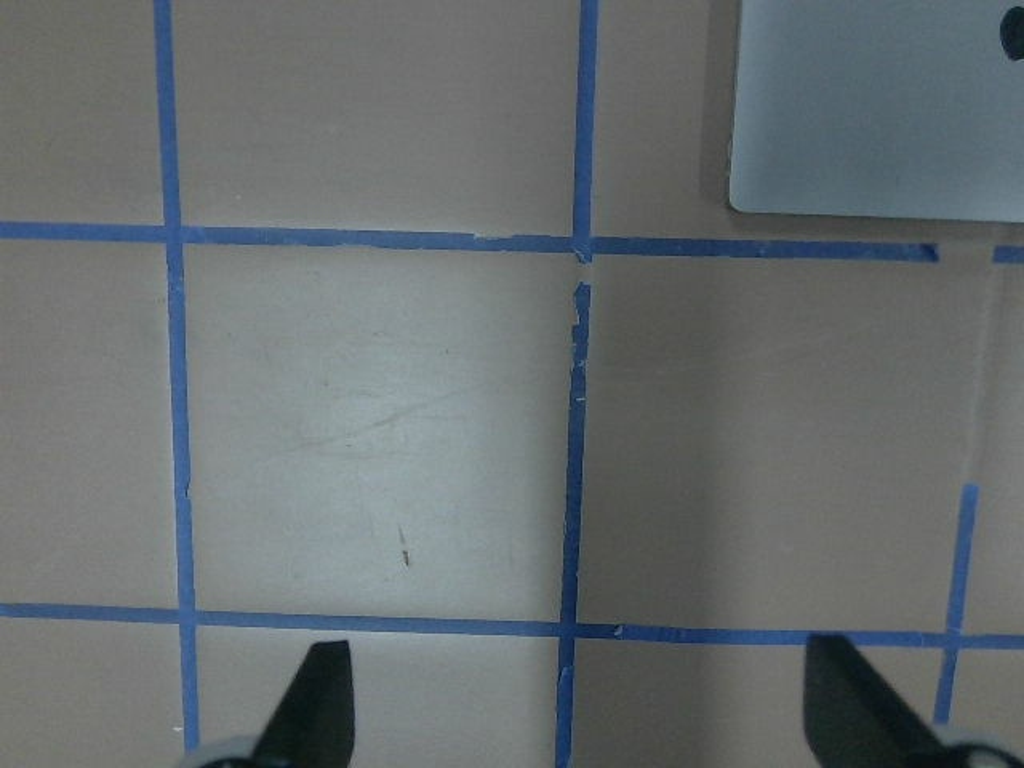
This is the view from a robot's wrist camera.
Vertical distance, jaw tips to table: 29.3 cm
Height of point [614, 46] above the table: 0.0 cm
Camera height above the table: 44.2 cm
